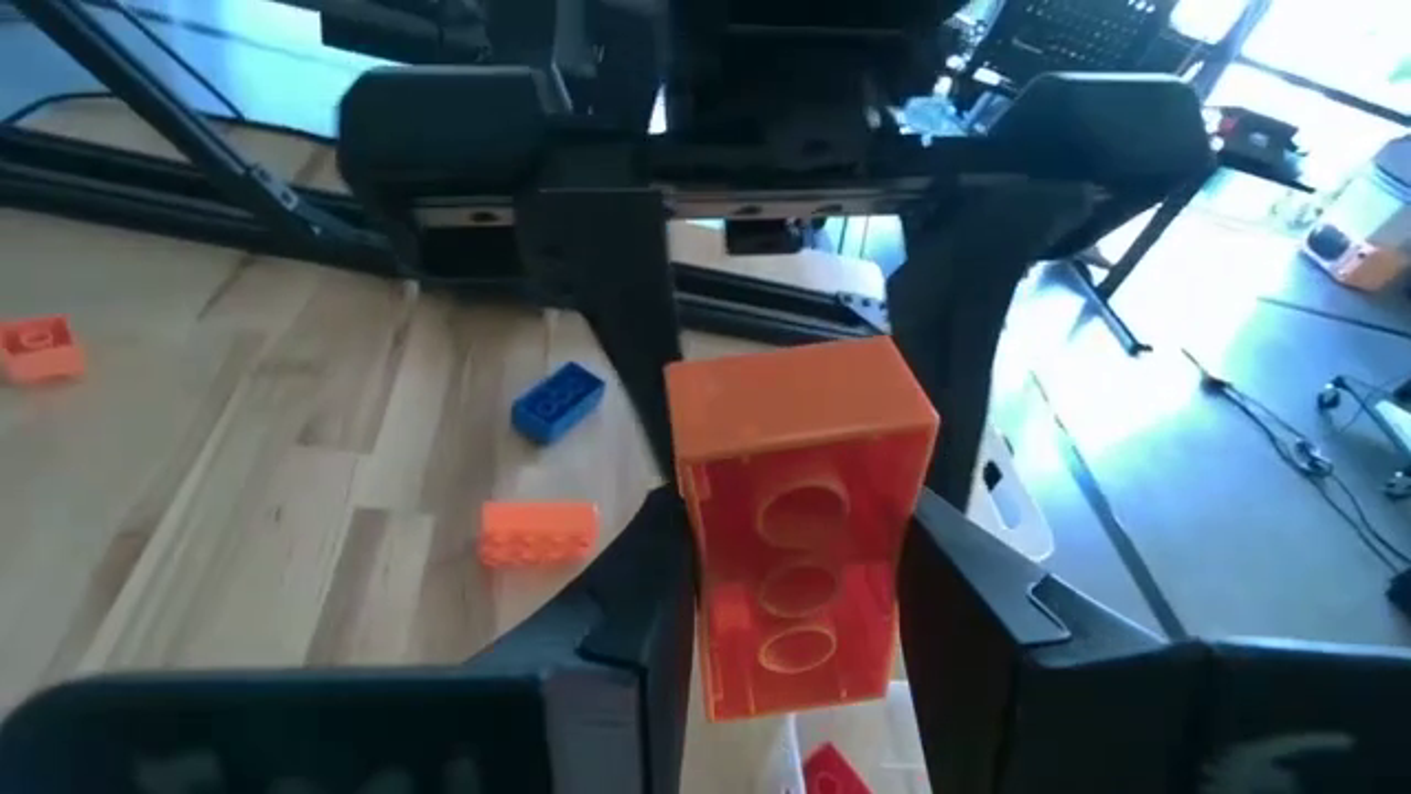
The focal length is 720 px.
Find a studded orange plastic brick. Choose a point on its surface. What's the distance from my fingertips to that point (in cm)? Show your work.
Where the fingertips would meet: at (788, 521), depth ~ 10.9 cm
Studded orange plastic brick: at (799, 519), depth ~ 9.1 cm
Forward = object depth - fingertip depth = 9.1 - 10.9 = -1.8 cm
Right of the fingertips ~ 0.0 cm
Down from the fingertips ~ -0.3 cm
Straight-line distance = sqrt(forward**2 + right**2 + down**2) = sqrt((-1.8)**2 + 0.0**2 + (-0.3)**2) = 1.8 cm
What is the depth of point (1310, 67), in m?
3.893
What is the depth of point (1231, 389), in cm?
296.0
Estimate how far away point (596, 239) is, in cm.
16.3
